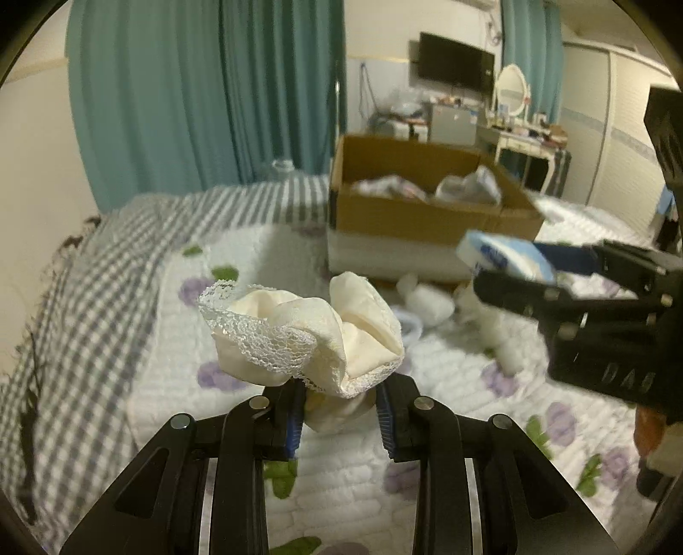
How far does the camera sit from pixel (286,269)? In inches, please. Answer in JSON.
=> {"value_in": 11.1}
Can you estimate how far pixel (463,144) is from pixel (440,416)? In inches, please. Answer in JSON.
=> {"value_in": 79.1}
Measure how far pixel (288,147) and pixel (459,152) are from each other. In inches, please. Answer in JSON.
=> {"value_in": 73.5}
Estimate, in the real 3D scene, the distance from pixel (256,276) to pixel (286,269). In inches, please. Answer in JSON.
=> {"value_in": 1.3}
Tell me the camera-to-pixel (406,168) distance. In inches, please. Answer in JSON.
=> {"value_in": 13.4}
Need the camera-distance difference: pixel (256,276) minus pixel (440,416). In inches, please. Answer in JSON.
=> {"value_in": 8.0}
